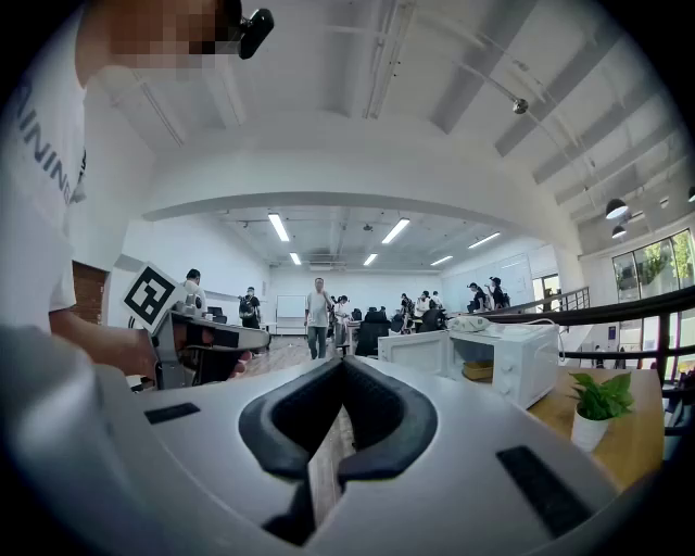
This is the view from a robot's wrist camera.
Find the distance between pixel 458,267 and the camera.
4.94 meters, roughly.
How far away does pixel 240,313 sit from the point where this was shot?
That's 3.62 meters.
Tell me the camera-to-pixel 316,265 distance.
The camera is 5.38 meters from pixel 316,265.
